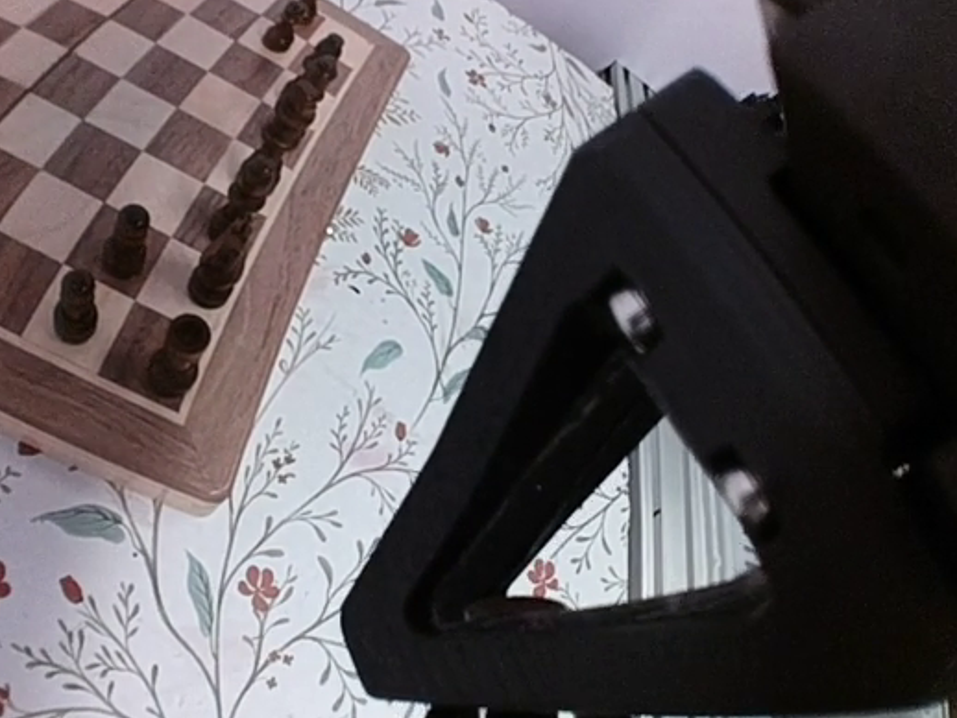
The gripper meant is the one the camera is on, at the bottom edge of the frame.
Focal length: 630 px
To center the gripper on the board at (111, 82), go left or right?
left
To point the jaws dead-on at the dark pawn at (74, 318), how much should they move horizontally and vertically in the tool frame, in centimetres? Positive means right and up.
-13.8, 3.9
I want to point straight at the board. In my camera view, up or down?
up
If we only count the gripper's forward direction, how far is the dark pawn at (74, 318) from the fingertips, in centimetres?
8.8
